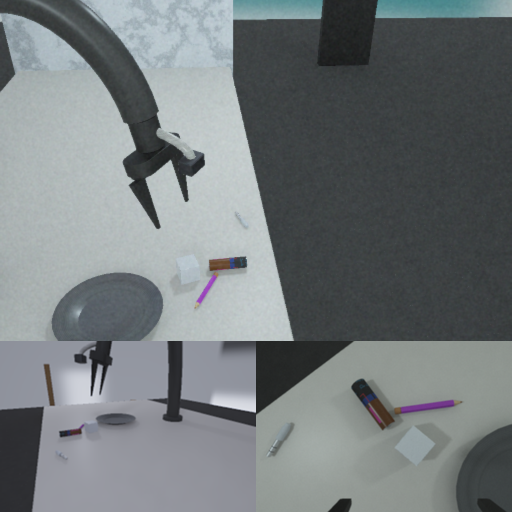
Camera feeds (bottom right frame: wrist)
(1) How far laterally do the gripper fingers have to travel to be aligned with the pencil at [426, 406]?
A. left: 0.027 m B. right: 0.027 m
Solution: B. right: 0.027 m
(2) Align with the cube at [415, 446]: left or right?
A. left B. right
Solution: B. right
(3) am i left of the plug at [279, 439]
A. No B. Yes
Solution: A. No
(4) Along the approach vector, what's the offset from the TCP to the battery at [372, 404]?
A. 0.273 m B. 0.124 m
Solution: B. 0.124 m
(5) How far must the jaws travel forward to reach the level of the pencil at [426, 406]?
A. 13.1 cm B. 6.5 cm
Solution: A. 13.1 cm
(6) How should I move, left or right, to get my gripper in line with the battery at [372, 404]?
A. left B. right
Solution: A. left
